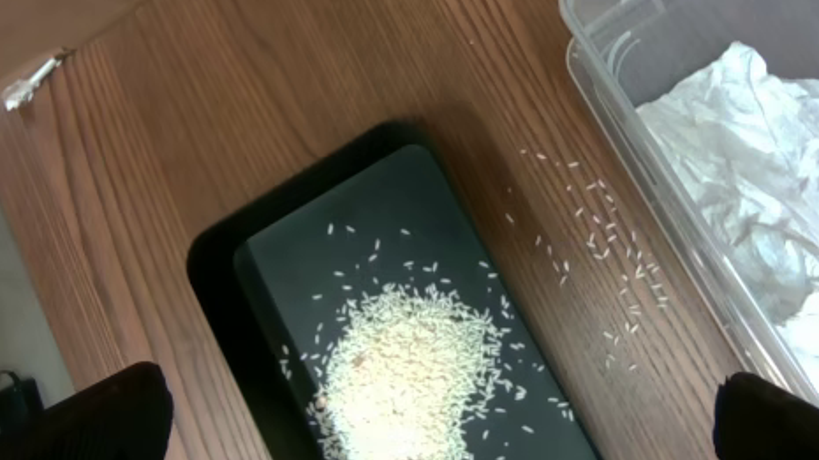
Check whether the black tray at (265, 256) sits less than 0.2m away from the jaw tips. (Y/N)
N

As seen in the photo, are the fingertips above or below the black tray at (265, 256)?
below

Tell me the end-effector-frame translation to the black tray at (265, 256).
0.129m to the left, then 0.148m down, then 0.277m forward

